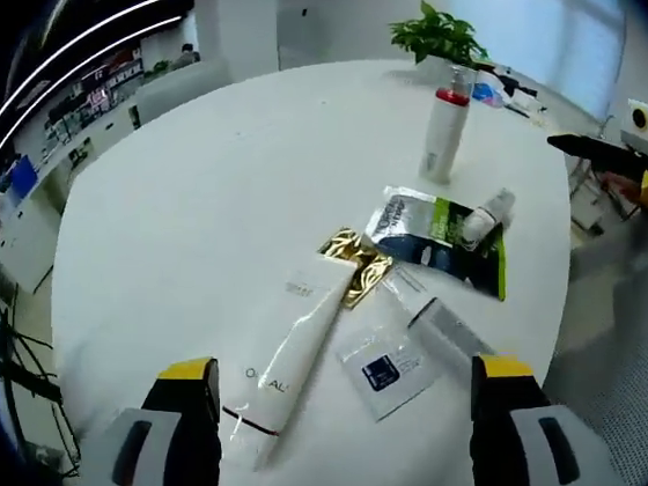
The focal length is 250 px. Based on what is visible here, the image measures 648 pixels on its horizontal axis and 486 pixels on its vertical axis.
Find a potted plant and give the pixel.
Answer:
(441, 35)

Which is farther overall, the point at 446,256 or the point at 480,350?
the point at 446,256

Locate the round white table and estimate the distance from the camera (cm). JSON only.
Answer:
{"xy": [198, 205], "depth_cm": 29.6}

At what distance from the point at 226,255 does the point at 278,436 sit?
17.8cm

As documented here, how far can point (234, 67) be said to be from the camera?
1.99 meters

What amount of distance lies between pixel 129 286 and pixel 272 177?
23.5 cm

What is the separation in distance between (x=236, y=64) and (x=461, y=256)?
9.294 ft

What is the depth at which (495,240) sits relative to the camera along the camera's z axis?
0.770 ft

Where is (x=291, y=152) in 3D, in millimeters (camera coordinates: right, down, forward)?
(-53, -143, 366)

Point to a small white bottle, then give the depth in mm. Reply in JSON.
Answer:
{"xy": [488, 219], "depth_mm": 215}

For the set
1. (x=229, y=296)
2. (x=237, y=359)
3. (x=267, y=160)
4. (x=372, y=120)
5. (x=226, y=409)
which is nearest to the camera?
(x=226, y=409)

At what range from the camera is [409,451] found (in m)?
0.12

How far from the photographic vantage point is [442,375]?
0.15m

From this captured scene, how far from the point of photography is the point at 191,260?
0.778 feet

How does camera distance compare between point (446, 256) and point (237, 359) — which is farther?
point (446, 256)

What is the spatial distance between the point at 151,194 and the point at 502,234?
0.52m

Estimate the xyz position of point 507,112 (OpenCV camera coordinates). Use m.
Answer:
(0.669, -0.502, 0.622)

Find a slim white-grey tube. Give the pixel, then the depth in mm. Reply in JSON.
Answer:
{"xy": [435, 314], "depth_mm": 160}

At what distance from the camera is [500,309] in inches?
7.23

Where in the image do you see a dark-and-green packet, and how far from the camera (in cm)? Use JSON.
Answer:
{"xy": [441, 245], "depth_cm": 23.0}

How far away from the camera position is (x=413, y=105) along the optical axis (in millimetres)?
530

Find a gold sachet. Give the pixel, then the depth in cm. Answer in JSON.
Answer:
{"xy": [356, 260], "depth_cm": 22.4}

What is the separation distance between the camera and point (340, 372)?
164mm
